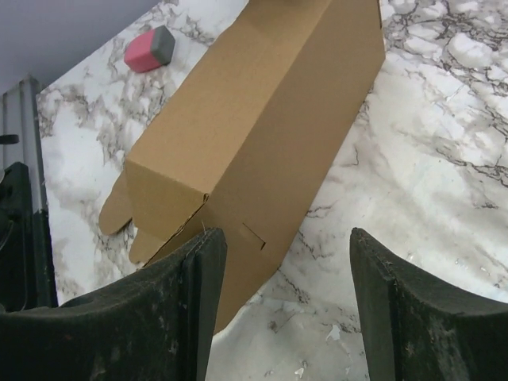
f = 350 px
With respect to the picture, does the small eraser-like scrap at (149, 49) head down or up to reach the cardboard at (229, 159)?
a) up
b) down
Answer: b
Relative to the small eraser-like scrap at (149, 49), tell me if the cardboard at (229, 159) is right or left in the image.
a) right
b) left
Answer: a
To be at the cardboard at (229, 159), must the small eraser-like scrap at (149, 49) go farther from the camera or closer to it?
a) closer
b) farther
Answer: a
